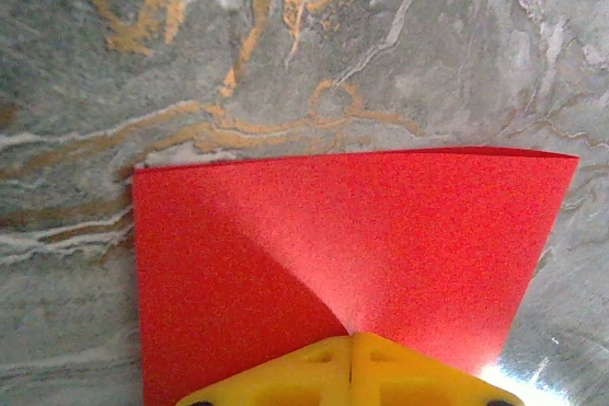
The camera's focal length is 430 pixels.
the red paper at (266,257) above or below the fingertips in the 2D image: above
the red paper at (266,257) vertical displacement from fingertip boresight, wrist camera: 33 mm up
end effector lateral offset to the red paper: 13 mm to the left
